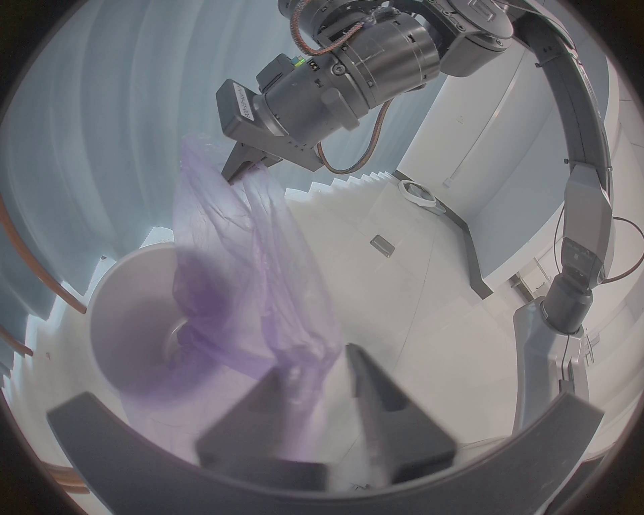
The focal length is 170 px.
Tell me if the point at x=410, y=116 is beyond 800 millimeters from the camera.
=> yes
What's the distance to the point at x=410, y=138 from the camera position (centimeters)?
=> around 144.0 centimeters
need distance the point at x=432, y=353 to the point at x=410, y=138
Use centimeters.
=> around 188.1 centimeters
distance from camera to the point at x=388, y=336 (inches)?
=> around 20.1 inches
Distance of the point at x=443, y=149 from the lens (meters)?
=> around 1.411 meters
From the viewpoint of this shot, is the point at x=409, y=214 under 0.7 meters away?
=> no
